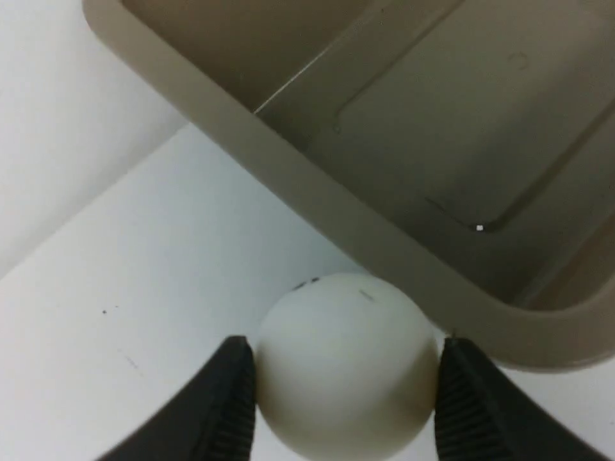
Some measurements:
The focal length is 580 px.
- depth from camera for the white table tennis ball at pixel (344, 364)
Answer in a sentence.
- The scene depth at the white table tennis ball at pixel (344, 364) is 10.6 centimetres.
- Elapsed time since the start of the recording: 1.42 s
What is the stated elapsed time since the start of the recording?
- 1.42 seconds
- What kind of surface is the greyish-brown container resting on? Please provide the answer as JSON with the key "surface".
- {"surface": "plain white flat surface"}
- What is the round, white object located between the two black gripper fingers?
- It appears to be a white ball, such as a table tennis ball.
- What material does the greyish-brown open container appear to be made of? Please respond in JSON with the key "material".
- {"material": "plastic"}
